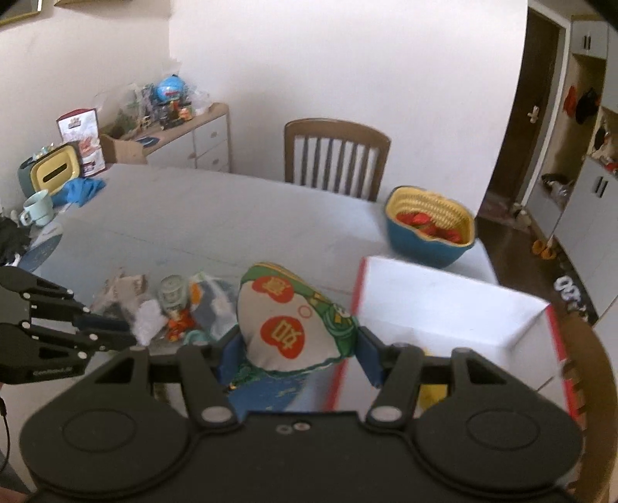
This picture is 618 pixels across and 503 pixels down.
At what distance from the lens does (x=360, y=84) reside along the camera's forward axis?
3.356ft

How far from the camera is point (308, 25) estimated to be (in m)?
0.892

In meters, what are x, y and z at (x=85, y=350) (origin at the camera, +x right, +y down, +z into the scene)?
(-0.169, 0.067, 0.170)

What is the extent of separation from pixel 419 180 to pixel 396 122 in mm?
298

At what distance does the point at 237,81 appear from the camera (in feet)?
3.706

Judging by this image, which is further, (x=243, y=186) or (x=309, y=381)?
(x=243, y=186)

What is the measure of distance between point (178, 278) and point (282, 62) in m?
1.096

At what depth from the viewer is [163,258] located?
1.547 ft

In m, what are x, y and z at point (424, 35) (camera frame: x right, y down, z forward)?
(0.489, -0.915, 0.801)

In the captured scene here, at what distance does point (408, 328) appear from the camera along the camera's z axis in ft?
1.264

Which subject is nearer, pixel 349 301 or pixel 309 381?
pixel 309 381

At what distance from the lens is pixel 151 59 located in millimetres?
973

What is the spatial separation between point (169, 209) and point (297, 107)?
2.809 ft

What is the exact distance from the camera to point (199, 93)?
1135mm

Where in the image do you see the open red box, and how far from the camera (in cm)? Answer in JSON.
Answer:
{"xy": [443, 309], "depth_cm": 34.9}

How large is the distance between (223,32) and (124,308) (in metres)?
1.295

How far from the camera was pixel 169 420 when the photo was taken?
0.050m

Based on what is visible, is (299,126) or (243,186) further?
(299,126)
